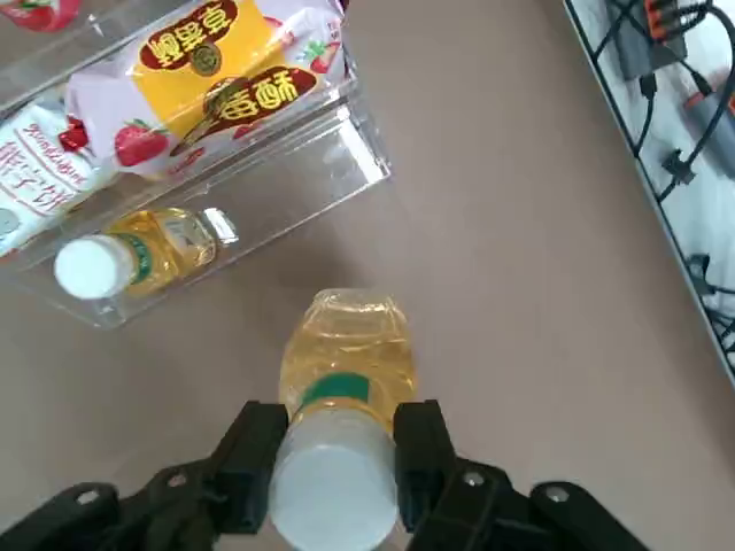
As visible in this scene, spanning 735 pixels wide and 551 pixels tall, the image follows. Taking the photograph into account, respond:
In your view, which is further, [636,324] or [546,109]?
[636,324]

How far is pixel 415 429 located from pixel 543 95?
1.359 feet

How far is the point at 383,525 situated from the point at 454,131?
389 mm

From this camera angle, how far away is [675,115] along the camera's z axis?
0.446 m

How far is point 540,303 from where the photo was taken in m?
0.472

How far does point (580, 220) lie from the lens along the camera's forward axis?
45.9cm

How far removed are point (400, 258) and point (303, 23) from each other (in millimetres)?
248

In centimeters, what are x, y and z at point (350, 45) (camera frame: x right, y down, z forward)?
(-1.9, -22.0, 41.4)

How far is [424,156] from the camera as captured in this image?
436 millimetres

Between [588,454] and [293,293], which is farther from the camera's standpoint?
[588,454]

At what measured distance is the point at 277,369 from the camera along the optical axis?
464 millimetres

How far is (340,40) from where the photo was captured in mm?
265

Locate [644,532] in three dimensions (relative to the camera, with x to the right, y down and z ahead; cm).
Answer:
(33.0, 30.4, 53.2)

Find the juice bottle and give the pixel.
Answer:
(345, 380)

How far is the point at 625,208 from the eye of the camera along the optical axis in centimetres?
46.0

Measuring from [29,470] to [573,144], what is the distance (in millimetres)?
658

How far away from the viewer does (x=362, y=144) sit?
42.9 centimetres
